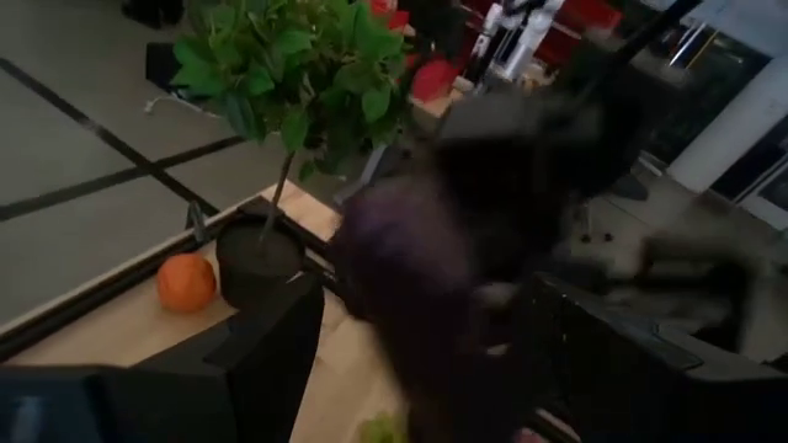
The plant @ column 293, row 62 is located 29.7 cm from the end effector's fingertips.
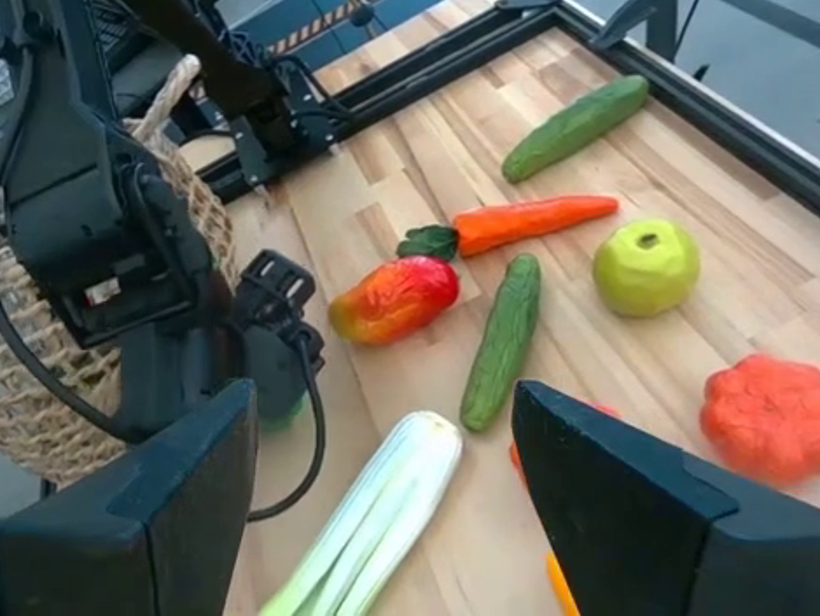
The dark green cucumber @ column 513, row 317 is located 36.9 cm from the end effector's fingertips.
